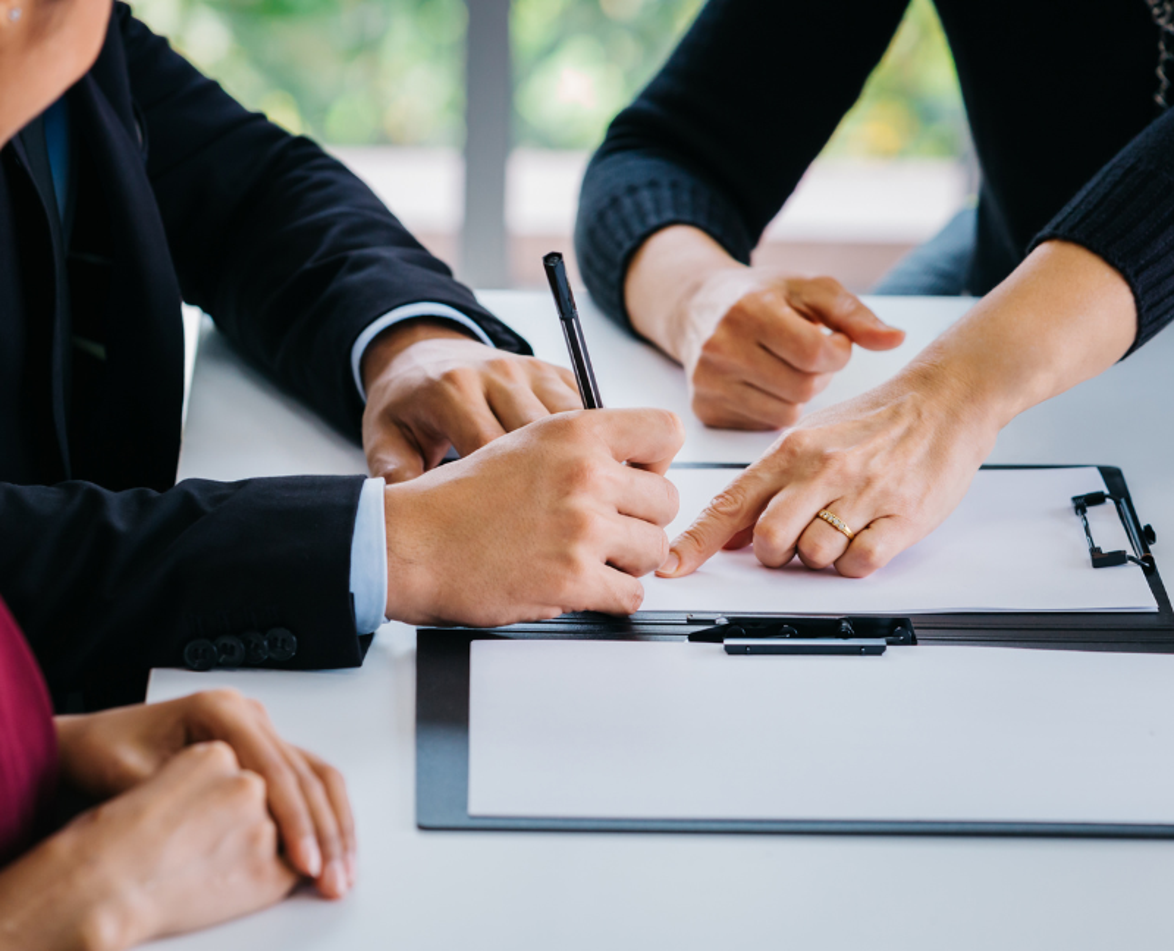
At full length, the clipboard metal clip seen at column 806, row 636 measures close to 9.9 cm.
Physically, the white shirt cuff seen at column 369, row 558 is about 6.7 cm in length.
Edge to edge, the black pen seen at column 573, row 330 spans 0.9 cm.
